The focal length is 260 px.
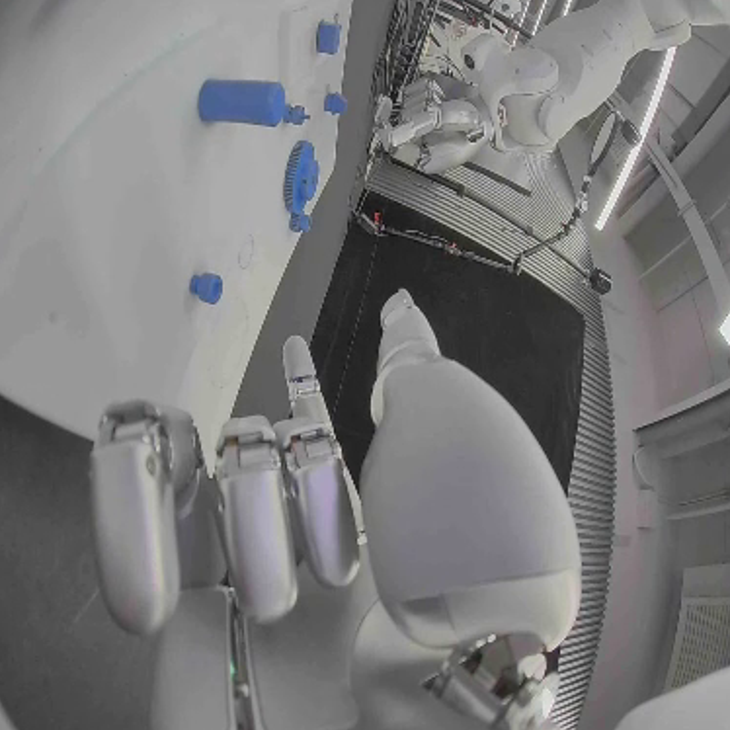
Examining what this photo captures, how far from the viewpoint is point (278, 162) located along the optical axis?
0.199 metres

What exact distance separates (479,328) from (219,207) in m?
1.085

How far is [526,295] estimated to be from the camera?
3.718ft

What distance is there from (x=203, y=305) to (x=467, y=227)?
4.063 feet

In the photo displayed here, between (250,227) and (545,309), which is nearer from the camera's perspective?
(250,227)

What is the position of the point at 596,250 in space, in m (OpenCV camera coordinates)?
(1.975, -0.837, 1.666)

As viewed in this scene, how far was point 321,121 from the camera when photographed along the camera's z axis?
0.264m

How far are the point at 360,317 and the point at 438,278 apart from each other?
1.213 ft

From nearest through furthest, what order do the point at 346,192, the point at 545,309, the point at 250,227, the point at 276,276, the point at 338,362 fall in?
the point at 250,227, the point at 276,276, the point at 346,192, the point at 338,362, the point at 545,309

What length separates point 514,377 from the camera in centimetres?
103.7

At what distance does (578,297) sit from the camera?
1311 millimetres

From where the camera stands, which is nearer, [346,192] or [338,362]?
[346,192]

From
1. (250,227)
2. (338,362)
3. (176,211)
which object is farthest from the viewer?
(338,362)

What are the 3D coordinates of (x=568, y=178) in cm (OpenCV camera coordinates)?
(213.7, -165.1, 204.6)

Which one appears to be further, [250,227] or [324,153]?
[324,153]

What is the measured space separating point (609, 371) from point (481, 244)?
1.170m

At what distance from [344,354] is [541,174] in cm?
246.3

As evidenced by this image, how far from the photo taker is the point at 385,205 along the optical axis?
3.440 feet

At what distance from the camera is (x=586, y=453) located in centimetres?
108.8

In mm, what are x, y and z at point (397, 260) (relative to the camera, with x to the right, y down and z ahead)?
(130, -348, 1059)

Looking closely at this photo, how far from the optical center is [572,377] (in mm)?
1106

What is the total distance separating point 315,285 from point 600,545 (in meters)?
1.771

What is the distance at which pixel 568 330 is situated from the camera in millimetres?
1152
